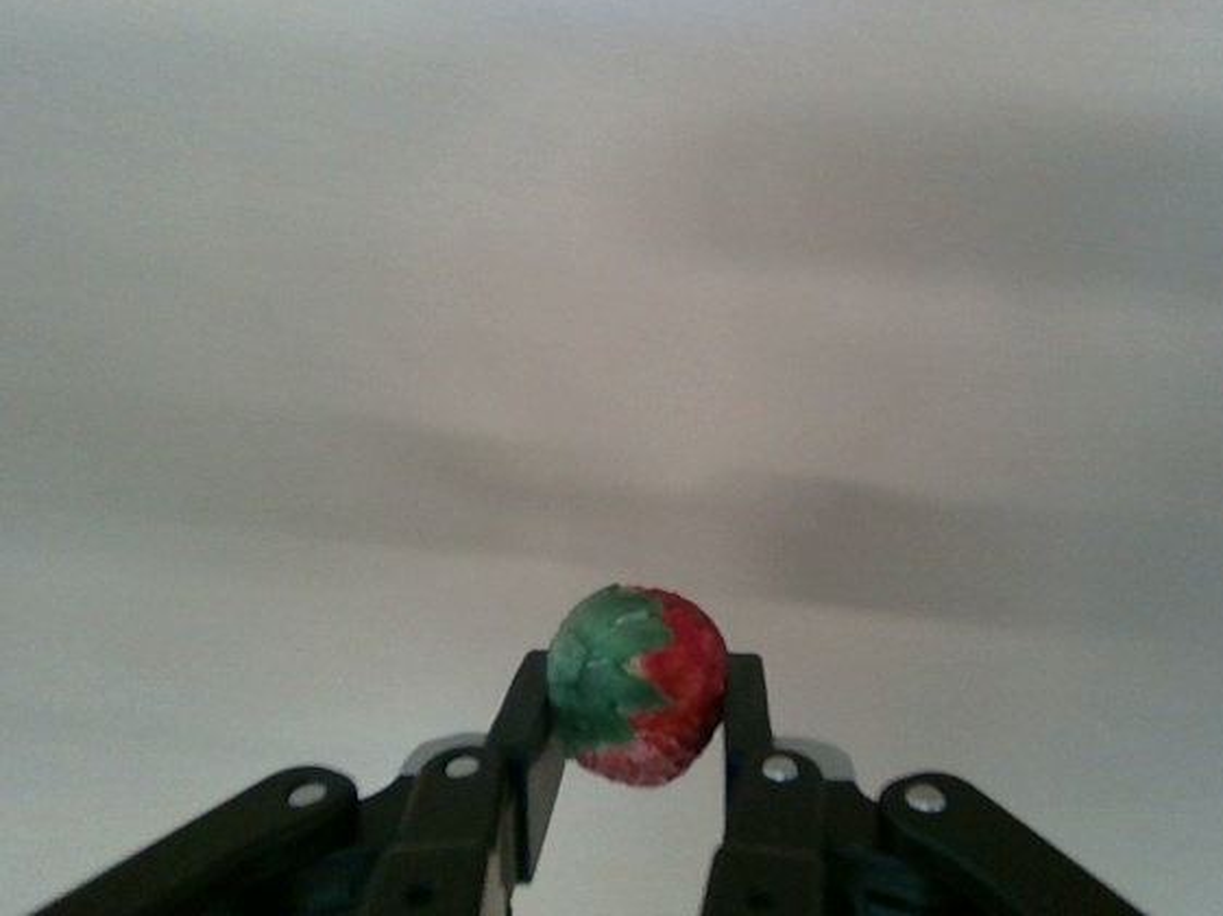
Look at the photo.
* **the strawberry observed depth:** 13.7 cm
* **width (the strawberry):** 2.9 cm
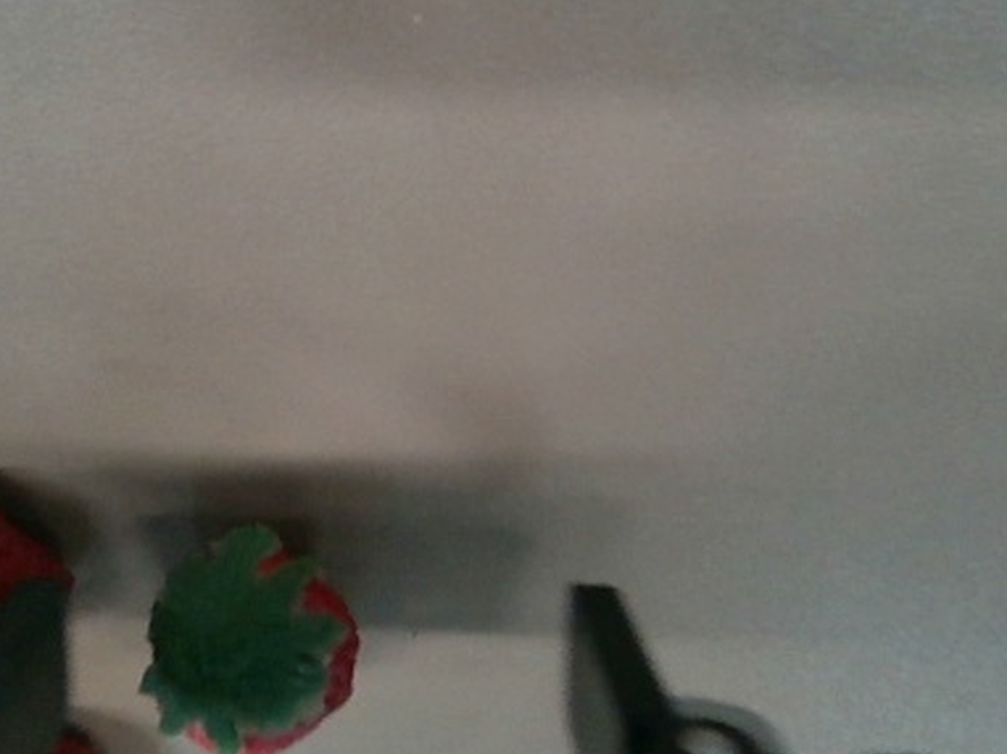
* **the strawberry at (254, 636) observed depth:** 14.6 cm
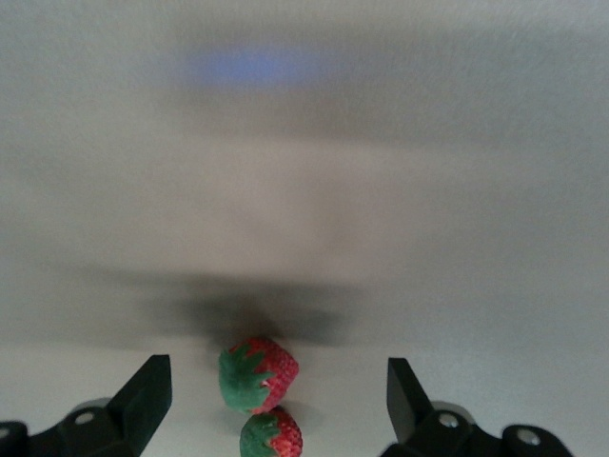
* **the strawberry at (259, 370) observed depth:** 15.5 cm
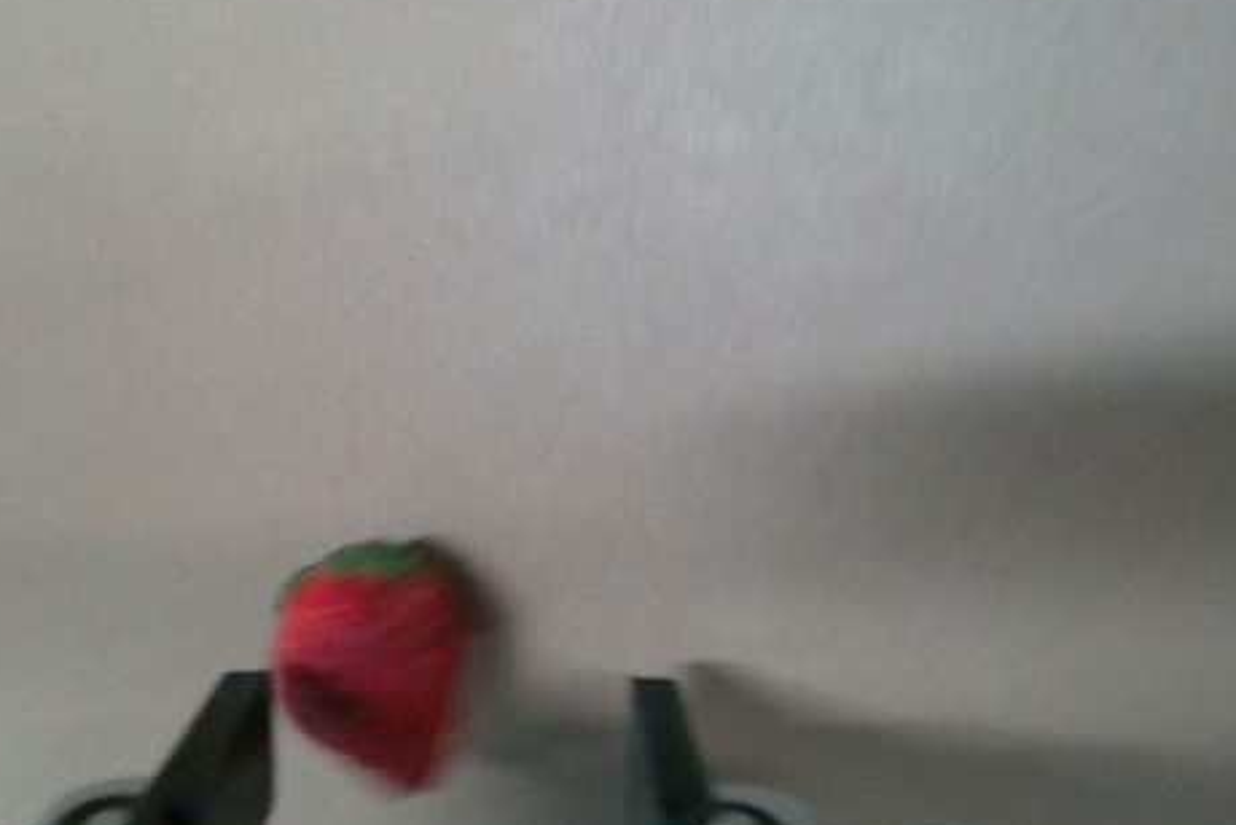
* **the strawberry observed depth:** 16.3 cm
